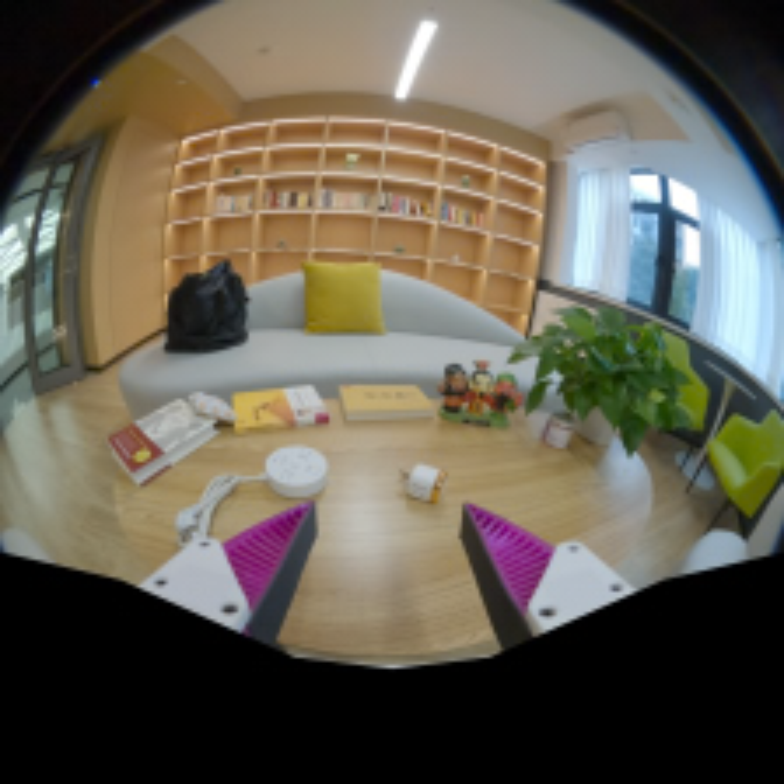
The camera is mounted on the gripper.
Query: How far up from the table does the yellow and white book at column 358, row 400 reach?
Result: 25 millimetres
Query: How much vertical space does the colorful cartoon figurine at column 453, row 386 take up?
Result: 111 millimetres
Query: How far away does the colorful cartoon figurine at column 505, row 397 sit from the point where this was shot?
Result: 674 millimetres
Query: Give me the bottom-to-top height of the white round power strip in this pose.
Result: 30 millimetres
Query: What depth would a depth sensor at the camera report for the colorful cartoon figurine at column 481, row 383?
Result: 671 millimetres
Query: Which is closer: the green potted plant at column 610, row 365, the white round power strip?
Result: The white round power strip
